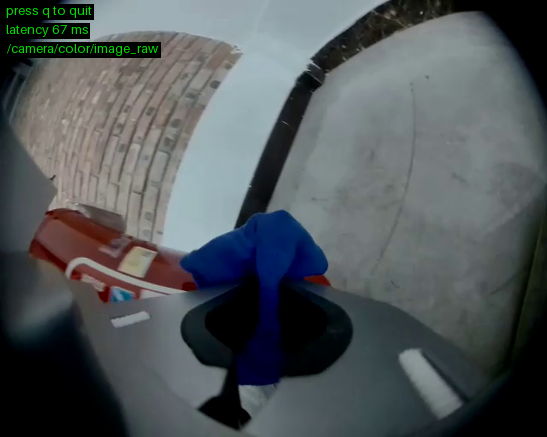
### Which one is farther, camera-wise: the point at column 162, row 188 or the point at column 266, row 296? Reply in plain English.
The point at column 162, row 188, I'd say.

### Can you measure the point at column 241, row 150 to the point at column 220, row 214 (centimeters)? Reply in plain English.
Just about 23.4 centimetres.

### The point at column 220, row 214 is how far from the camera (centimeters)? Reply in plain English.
That's 44.1 centimetres.

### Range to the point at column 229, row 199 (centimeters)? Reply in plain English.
Looks like 43.6 centimetres.

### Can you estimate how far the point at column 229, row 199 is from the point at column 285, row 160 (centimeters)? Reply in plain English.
I'd say 24.0 centimetres.

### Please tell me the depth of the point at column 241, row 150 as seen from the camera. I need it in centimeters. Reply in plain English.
Maybe 40.3 centimetres.

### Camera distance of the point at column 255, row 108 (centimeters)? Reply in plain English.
The camera is 37.5 centimetres from the point at column 255, row 108.

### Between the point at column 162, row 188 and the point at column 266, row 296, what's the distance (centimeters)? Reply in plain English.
Somewhere around 49.3 centimetres.

